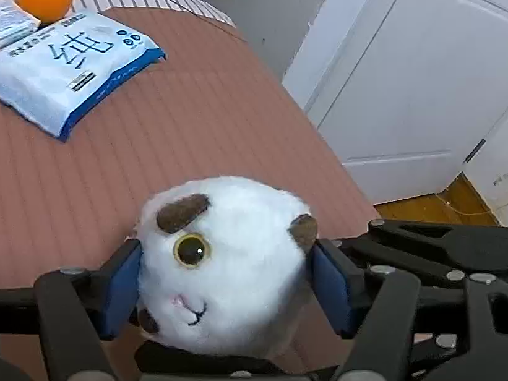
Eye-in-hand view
Q: Suppose the left side of the image were blacked out. Would the white tissue pack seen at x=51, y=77 be hidden?
A: yes
Q: As the camera sees it, on which side, right or left, is the white tissue pack free to be touched without a sideways swipe also catching the plush toy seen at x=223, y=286?
A: left
Q: If the camera may only move in a straight line, which of the white tissue pack or the plush toy is the longer trip to bump?
A: the white tissue pack
Q: If a second camera were placed far out along the first camera's view direction, facing back at it, which object would it see as closer, the white tissue pack or the plush toy?
A: the white tissue pack
